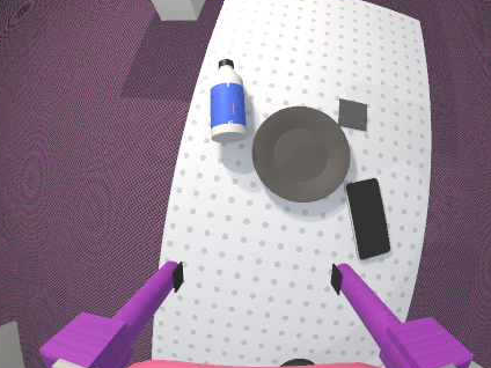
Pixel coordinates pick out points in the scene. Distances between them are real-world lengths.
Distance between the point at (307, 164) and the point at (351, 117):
137 mm
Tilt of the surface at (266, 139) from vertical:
63 deg
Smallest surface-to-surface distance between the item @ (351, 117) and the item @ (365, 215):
94 mm
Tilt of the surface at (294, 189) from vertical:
64 deg
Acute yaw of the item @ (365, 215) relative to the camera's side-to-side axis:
79 deg
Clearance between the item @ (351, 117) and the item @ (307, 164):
21 mm
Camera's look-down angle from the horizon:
82 deg
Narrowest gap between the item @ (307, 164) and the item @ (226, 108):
13 mm
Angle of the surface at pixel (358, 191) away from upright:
90 deg
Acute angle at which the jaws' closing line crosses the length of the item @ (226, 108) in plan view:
85 deg
